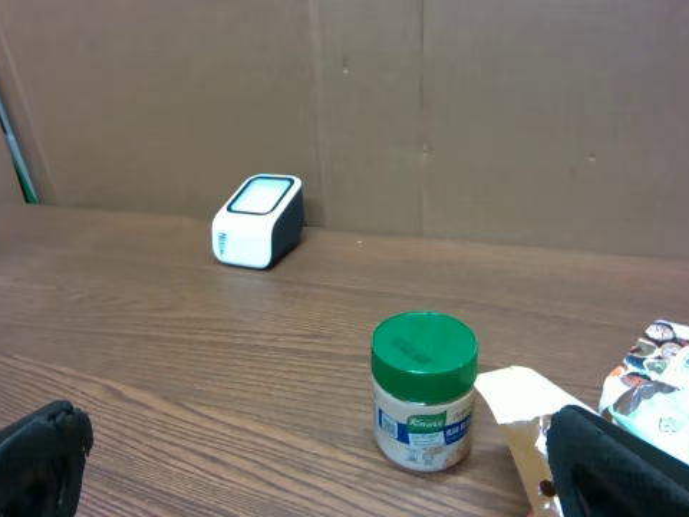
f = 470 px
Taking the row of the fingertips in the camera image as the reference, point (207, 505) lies below it.
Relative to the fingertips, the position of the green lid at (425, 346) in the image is higher.
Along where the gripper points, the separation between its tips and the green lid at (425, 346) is 164 millimetres.
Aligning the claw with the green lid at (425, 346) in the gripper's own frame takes 59 millimetres to the right and 97 millimetres down.
